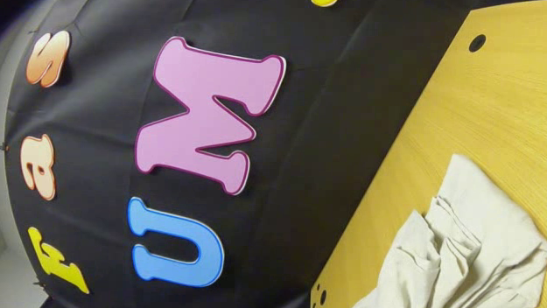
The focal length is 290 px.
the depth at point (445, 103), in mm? About 467mm.
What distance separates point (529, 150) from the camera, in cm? I'd estimate 21.6cm.
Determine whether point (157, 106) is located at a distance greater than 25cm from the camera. Yes.
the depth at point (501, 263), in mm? About 171mm.
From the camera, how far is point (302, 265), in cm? Its depth is about 74.2cm.
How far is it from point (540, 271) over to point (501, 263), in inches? The distance is about 1.6in.
